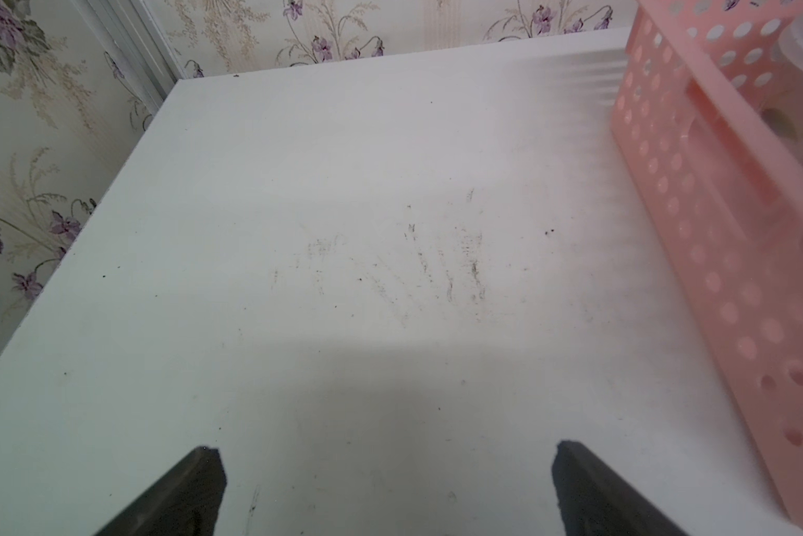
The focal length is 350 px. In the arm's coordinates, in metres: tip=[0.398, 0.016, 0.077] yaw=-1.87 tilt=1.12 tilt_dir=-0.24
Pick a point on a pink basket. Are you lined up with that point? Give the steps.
Pink basket: at (786, 280)
Spot straight below the gripper: (411, 492)
Gap right in the picture: about 0.137 m
Gap up in the picture: about 0.051 m
Picture right, in the arm's axes = (cos(yaw), sin(yaw)) = (cos(-1.87), sin(-1.87)) = (-0.295, -0.956)
Picture up, in the arm's axes = (-sin(yaw), cos(yaw)) = (0.956, -0.295)
Move = gap right * picture right + gap up * picture up = 0.137 * (-0.295, -0.956) + 0.051 * (0.956, -0.295) = (0.008, -0.146) m
Goal = tip + move = (0.398, 0.016) + (0.008, -0.146) = (0.406, -0.130) m
Length of the move = sqrt(0.008^2 + (-0.146)^2) = 0.146 m
Lined up (within 0.02 m)? 0.146 >= 0.02, so no
